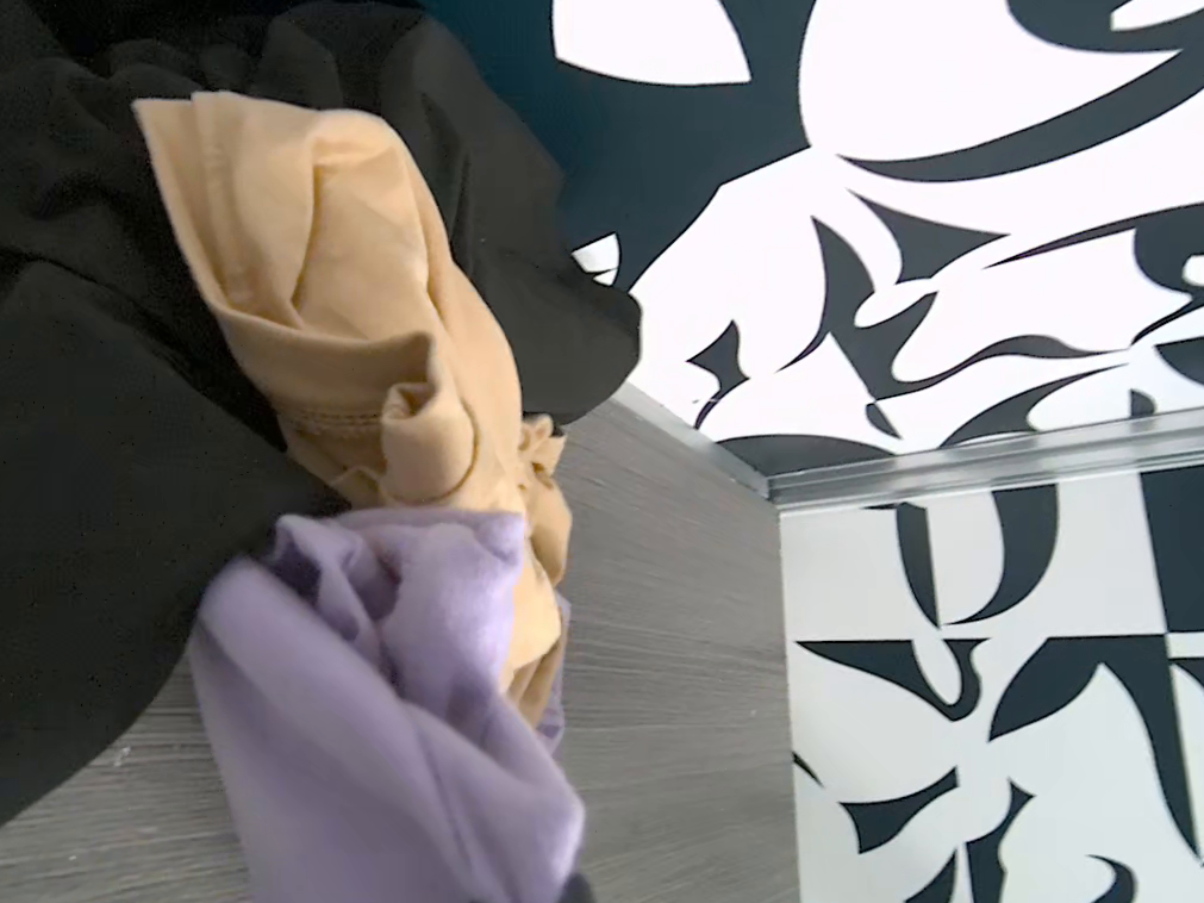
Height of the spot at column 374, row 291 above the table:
14 centimeters
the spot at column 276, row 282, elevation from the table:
12 centimeters
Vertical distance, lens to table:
26 centimeters
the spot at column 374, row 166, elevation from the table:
13 centimeters
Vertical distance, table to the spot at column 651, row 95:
13 centimeters
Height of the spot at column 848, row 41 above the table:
20 centimeters
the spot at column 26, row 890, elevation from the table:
0 centimeters
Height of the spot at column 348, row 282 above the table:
13 centimeters
